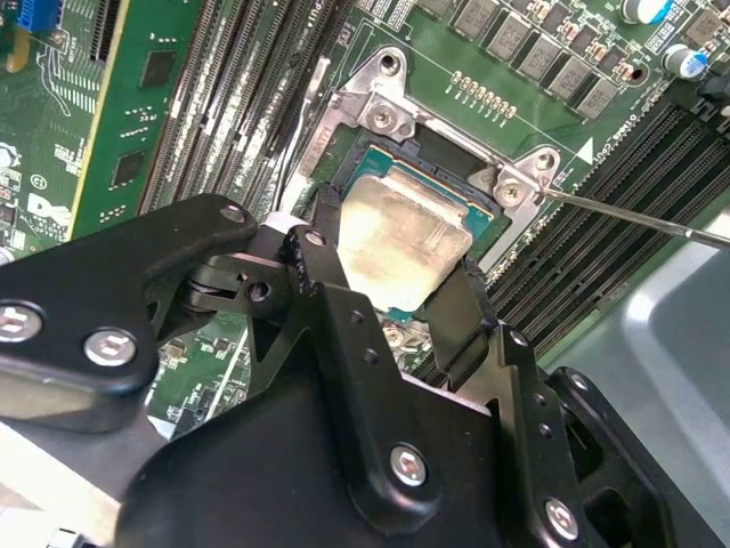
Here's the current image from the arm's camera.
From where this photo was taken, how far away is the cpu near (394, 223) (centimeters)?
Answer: 13.9 cm
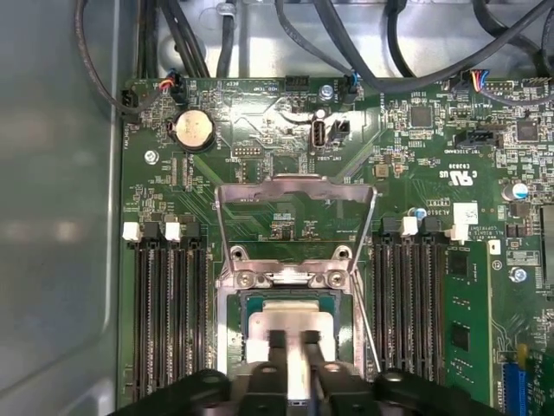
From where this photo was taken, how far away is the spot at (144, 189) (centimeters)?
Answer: 18.3 cm
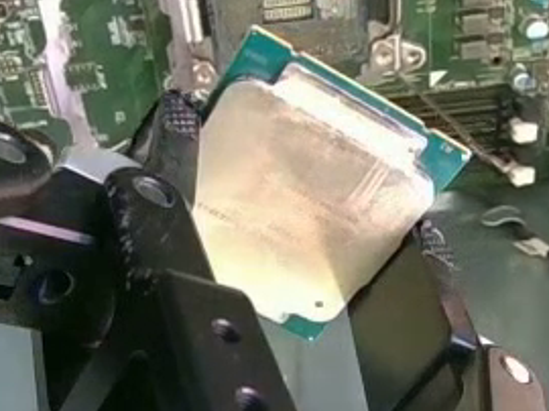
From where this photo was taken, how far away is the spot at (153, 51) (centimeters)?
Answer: 31.6 cm
